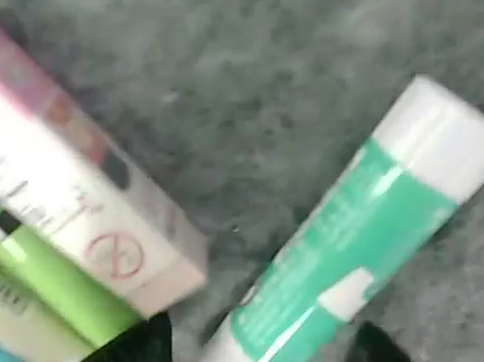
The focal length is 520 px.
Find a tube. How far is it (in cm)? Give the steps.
Position in the image: (344, 240)
Endpoints: (300, 227), (374, 294)
Apparent span = sqrt((374 - 300)^2 + (294 - 227)^2) = 100 px
True span ≈ 1.9 cm
Distance = focal length * true span / apparent span = 520 * 1.9 / 100 = 9.9 cm
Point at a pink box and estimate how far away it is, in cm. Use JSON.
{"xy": [41, 157], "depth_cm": 8.6}
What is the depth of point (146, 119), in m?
0.098
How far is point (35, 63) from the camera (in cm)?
9.0
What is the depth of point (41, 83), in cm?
8.8
